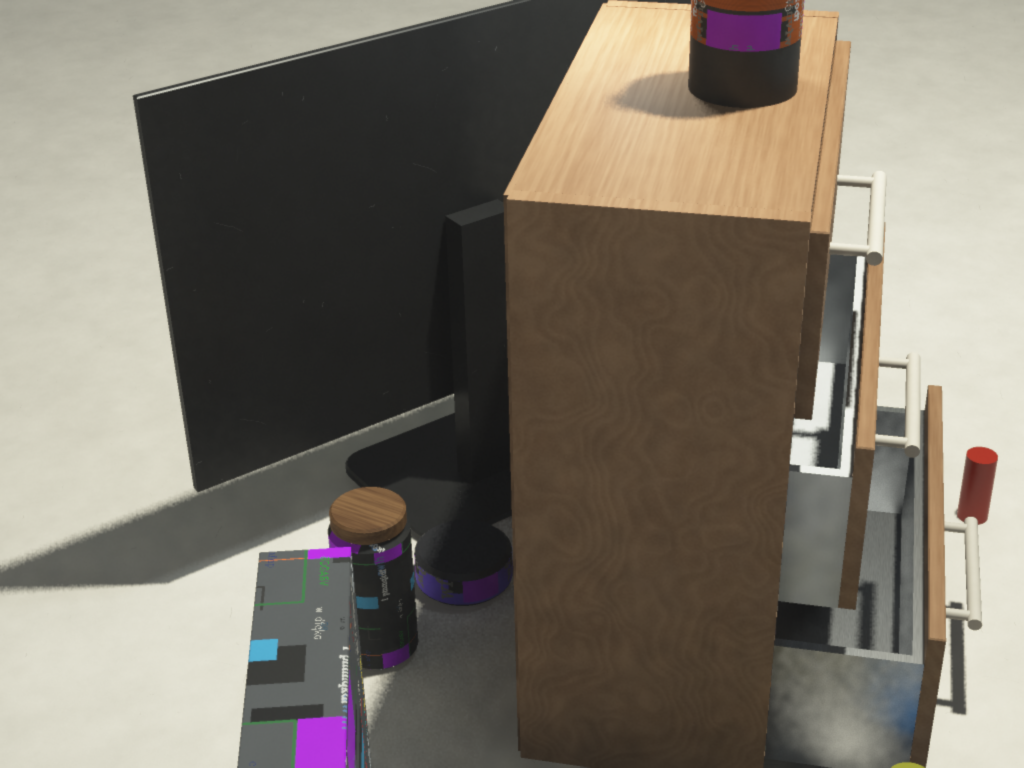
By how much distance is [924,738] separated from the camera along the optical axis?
114.4 centimetres

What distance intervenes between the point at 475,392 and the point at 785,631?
356mm

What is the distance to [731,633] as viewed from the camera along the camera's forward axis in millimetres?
1106

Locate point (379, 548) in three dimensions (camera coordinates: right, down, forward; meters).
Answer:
(-0.103, 0.127, 1.233)

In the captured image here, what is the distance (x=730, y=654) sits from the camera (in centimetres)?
111.6

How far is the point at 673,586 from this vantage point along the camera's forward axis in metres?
1.10

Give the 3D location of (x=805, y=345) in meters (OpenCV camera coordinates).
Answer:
(0.184, -0.024, 0.998)

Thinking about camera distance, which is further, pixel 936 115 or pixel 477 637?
pixel 936 115

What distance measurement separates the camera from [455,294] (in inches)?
55.51

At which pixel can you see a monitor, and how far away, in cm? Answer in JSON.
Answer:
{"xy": [354, 248], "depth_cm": 133.9}

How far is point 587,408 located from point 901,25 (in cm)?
175.8

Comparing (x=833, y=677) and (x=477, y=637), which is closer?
(x=833, y=677)

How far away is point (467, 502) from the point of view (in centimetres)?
147.9

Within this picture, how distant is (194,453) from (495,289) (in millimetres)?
300

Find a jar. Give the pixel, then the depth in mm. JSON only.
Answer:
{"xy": [379, 572], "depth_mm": 1243}

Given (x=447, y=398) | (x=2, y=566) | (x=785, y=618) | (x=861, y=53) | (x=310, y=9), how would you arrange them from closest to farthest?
(x=785, y=618) → (x=2, y=566) → (x=447, y=398) → (x=861, y=53) → (x=310, y=9)

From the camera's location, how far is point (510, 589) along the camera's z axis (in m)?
1.39

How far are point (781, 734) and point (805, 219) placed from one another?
1.407ft

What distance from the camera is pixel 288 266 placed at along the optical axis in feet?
4.29
